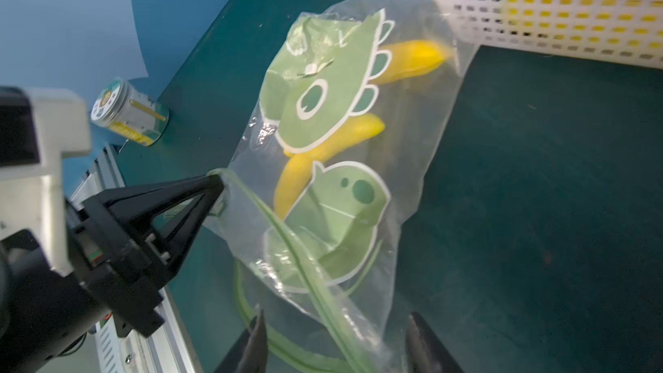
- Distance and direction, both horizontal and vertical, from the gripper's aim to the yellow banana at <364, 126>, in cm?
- 2.9 centimeters to the right / 2.5 centimeters up
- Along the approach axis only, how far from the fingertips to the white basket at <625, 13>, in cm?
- 13.6 centimeters
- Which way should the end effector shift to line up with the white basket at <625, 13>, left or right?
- right
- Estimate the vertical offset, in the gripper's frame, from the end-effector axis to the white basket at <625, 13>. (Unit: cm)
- 10.2 centimeters up
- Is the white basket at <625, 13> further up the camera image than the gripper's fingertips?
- yes
